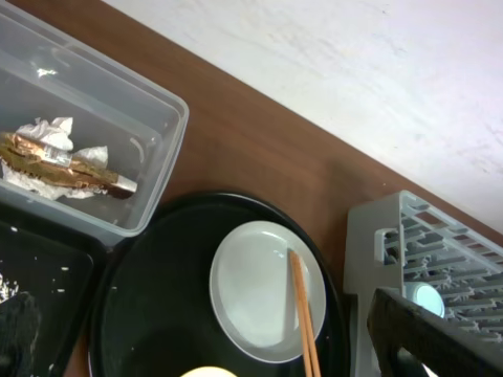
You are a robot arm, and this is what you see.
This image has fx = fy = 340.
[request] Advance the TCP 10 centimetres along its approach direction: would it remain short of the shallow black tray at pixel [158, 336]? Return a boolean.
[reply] true
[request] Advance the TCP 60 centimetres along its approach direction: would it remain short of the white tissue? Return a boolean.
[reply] false
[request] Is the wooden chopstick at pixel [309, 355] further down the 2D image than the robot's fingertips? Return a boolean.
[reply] True.
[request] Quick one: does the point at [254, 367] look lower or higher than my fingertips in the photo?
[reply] The point at [254, 367] is lower in the photo.
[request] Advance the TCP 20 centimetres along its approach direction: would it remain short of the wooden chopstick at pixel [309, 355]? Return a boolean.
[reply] true
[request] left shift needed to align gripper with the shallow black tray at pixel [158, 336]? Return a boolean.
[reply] true
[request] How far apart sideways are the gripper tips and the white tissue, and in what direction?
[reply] Measured left/right from the fingertips, the white tissue sits 17.6 centimetres left.
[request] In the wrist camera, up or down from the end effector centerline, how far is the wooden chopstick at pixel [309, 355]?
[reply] In the gripper's frame, the wooden chopstick at pixel [309, 355] sits relative to its pointing line, up or down, at 32.3 centimetres down.
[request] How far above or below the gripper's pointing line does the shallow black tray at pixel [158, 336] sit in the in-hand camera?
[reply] Relative to where the jaws point in the wrist view, the shallow black tray at pixel [158, 336] is 26.5 centimetres down.
